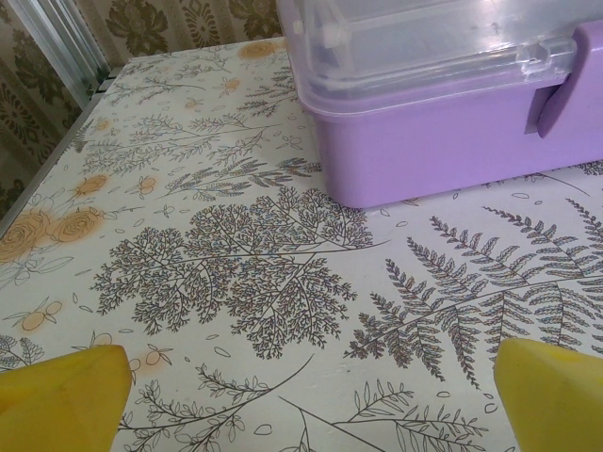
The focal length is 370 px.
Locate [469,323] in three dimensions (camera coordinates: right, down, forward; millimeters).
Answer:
(72, 42, 159)

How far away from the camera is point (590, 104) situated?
0.520 feet

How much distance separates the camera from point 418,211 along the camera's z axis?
20.3 cm

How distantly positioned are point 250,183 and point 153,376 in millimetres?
126

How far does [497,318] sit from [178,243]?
169 millimetres

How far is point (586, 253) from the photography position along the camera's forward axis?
17.2 centimetres

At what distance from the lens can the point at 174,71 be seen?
14.42 inches

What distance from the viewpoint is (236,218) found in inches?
8.64

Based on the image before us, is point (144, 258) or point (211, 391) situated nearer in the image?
point (211, 391)

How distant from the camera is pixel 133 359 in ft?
0.559

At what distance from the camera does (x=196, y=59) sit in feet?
1.232

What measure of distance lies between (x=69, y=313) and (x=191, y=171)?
0.115 metres

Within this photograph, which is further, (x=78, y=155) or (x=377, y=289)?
(x=78, y=155)

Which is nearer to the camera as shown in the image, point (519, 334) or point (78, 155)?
point (519, 334)

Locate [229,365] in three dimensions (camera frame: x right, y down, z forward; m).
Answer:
(-0.033, 0.062, 0.162)

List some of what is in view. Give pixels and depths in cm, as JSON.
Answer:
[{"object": "purple latch", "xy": [580, 77], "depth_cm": 14.5}]

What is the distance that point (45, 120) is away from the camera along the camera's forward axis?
1.257 feet

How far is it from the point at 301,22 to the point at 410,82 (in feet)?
0.197
